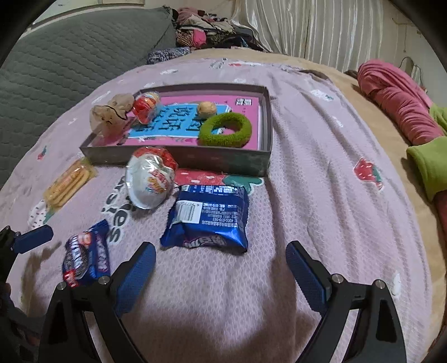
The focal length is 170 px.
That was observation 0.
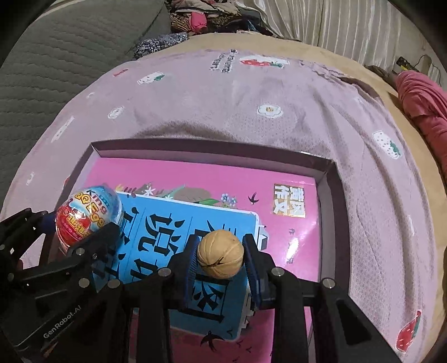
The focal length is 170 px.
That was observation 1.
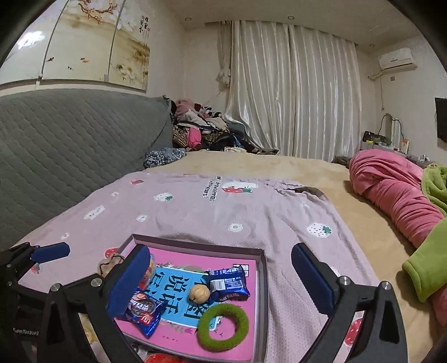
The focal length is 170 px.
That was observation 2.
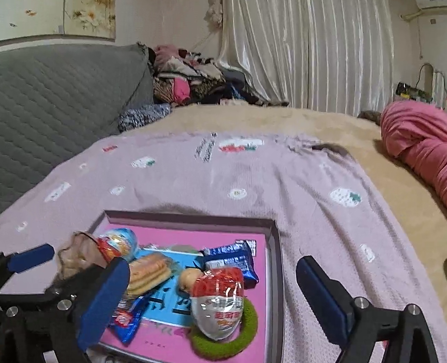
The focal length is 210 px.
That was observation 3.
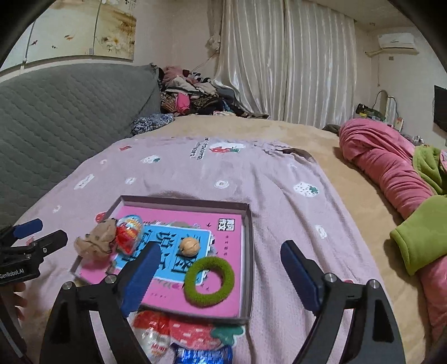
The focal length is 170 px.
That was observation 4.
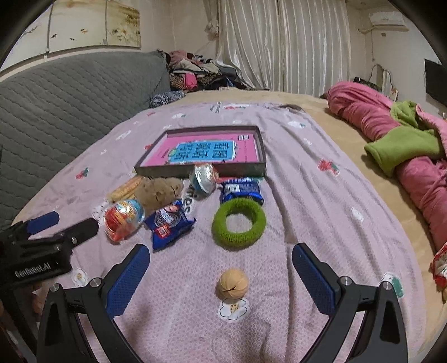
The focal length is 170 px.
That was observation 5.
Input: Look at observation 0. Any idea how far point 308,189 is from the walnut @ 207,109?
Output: Approx. 19.3 cm
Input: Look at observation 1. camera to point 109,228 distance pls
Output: Approx. 11.7 cm
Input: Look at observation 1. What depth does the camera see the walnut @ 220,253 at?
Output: Approx. 9.4 cm
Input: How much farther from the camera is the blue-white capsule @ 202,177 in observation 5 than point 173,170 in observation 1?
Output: 11.1 cm
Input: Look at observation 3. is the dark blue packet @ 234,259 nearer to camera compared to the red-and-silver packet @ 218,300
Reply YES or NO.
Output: NO
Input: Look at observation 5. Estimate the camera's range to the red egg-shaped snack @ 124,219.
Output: Approx. 22.6 cm
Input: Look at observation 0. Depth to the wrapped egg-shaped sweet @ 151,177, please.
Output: Approx. 14.2 cm
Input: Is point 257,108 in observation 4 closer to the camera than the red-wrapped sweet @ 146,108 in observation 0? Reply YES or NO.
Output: NO
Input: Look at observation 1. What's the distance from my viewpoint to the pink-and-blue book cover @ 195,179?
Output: Approx. 17.3 cm
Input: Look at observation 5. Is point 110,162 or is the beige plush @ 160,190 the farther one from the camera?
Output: Point 110,162
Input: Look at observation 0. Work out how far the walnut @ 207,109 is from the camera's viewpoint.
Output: Approx. 25.0 cm
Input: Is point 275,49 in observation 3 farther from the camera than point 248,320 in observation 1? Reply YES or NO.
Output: YES
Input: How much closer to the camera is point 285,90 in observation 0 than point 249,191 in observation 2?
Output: 30.8 cm
